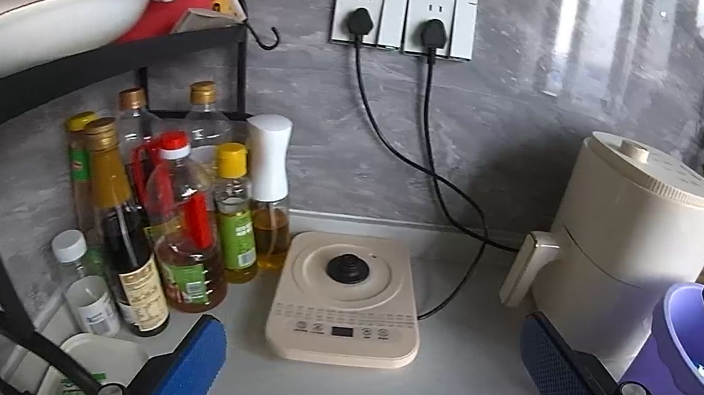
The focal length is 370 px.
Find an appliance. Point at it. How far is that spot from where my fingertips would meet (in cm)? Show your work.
Where the fingertips would meet: at (369, 311), depth ≈ 13.1 cm
Appliance: at (342, 307), depth ≈ 42.5 cm
Ahead = object depth - fingertip depth = 42.5 - 13.1 = 29.4 cm
Right of the fingertips ≈ -3.2 cm
Down from the fingertips ≈ 7.4 cm
Straight-line distance = sqrt(ahead^2 + right^2 + down^2) = sqrt(29.4^2 + (-3.2)^2 + 7.4^2) = 30.5 cm
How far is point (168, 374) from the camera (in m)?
0.075
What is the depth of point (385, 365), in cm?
37.2
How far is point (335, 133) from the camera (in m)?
0.494
